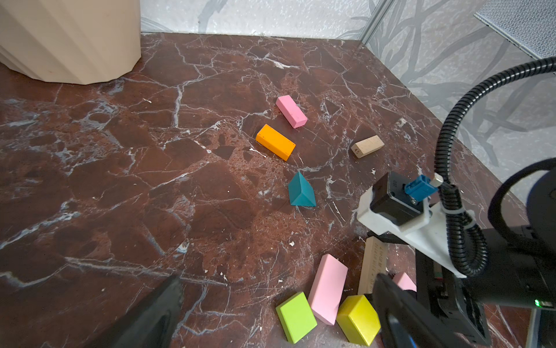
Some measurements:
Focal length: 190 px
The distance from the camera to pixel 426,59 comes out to 25 inches.
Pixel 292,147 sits 12 inches from the camera.
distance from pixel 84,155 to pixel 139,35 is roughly 7 inches
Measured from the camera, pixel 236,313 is 7 inches away.
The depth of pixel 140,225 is 8 inches.
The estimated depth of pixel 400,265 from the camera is 11 inches.
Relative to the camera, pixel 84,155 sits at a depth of 8 inches.
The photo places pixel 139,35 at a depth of 11 inches.
